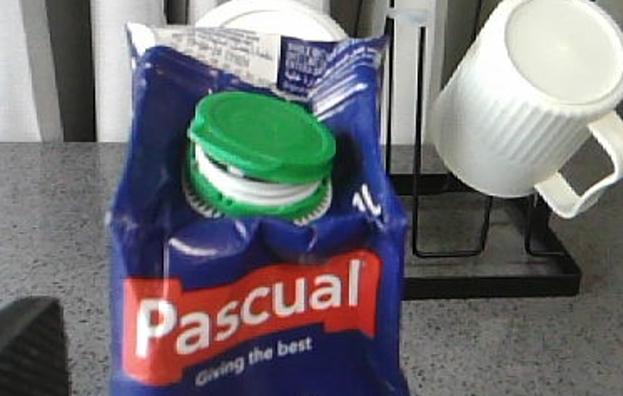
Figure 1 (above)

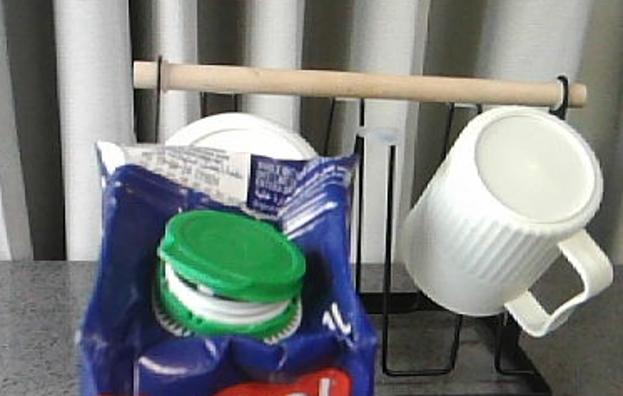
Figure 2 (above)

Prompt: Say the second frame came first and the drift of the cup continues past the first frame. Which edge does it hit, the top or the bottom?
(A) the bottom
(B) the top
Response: B

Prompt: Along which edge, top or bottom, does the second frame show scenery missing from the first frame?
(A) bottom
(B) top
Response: B

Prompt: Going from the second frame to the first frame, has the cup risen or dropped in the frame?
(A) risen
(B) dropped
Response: A

